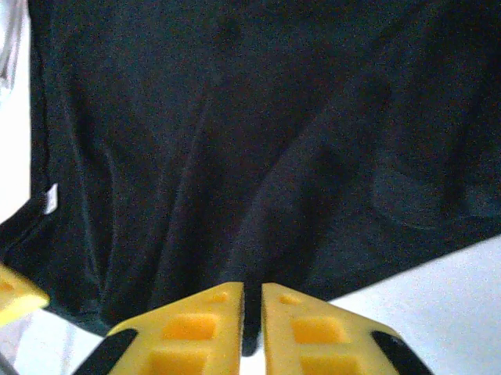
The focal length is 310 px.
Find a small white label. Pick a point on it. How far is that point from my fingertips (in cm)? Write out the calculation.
Where the fingertips would meet: at (253, 297), depth ~ 9.4 cm
Small white label: at (51, 206), depth ~ 31.5 cm
Ahead = object depth - fingertip depth = 31.5 - 9.4 = 22.1 cm
Right of the fingertips ~ -20.6 cm
Down from the fingertips ~ -1.4 cm
Total distance = sqrt(ahead**2 + right**2 + down**2) = sqrt(22.1**2 + (-20.6)**2 + (-1.4)**2) = 30.2 cm
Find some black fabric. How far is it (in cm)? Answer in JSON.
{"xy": [308, 148], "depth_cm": 13.1}
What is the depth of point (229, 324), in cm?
6.7
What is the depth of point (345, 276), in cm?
12.9
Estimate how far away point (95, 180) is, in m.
0.258
